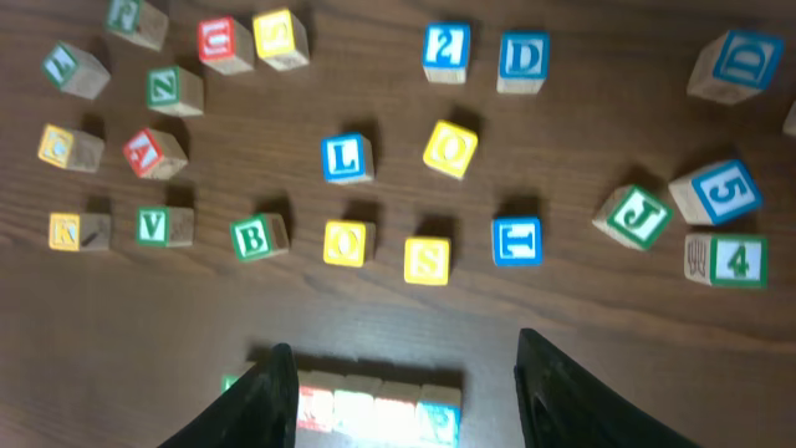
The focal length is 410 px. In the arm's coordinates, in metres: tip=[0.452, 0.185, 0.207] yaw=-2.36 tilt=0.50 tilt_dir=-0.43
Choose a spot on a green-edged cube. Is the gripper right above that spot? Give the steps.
Green-edged cube: pixel (634, 217)
Spot straight below the gripper: (446, 285)
Gap right in the image ≈ 0.118 m
Gap up in the image ≈ 0.046 m
Image right, in the arm's axes = (cos(yaw), sin(yaw)) = (cos(-2.36), sin(-2.36)) = (-0.710, -0.704)
Image up, in the arm's axes = (-sin(yaw), cos(yaw)) = (0.704, -0.710)
Move = gap right × image right + gap up × image up = 0.118 × (-0.710, -0.704) + 0.046 × (0.704, -0.710) = (-0.051, -0.116) m
Target = tip + move = (0.452, 0.185) + (-0.051, -0.116) = (0.401, 0.069) m
Length of the move = √((-0.051)² + (-0.116)²) = 0.127 m
Lined up (within 0.02 m)? 0.127 ≥ 0.02, so no
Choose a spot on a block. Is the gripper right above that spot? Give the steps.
Block: pixel (739, 57)
Spot straight below the gripper: (446, 285)
Gap right in the image ≈ 0.174 m
Gap up in the image ≈ 0.141 m
Image right, in the arm's axes = (cos(yaw), sin(yaw)) = (cos(-2.36), sin(-2.36)) = (-0.710, -0.704)
Image up, in the arm's axes = (-sin(yaw), cos(yaw)) = (0.704, -0.710)
Move = gap right × image right + gap up × image up = 0.174 × (-0.710, -0.704) + 0.141 × (0.704, -0.710) = (-0.024, -0.223) m
Target = tip + move = (0.452, 0.185) + (-0.024, -0.223) = (0.428, -0.038) m
Length of the move = √((-0.024)² + (-0.223)²) = 0.224 m
Lined up (within 0.02 m)? 0.224 ≥ 0.02, so no
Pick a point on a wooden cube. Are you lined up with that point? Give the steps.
Wooden cube: pixel (76, 72)
Spot straight below the gripper: (446, 285)
Gap right in the image ≈ -0.308 m
Gap up in the image ≈ 0.169 m
Image right, in the arm's axes = (cos(yaw), sin(yaw)) = (cos(-2.36), sin(-2.36)) = (-0.710, -0.704)
Image up, in the arm's axes = (-sin(yaw), cos(yaw)) = (0.704, -0.710)
Move = gap right × image right + gap up × image up = -0.308 × (-0.710, -0.704) + 0.169 × (0.704, -0.710) = (0.338, 0.097) m
Target = tip + move = (0.452, 0.185) + (0.338, 0.097) = (0.790, 0.282) m
Length of the move = √(0.338² + 0.097²) = 0.352 m
Lined up (within 0.02 m)? 0.352 ≥ 0.02, so no
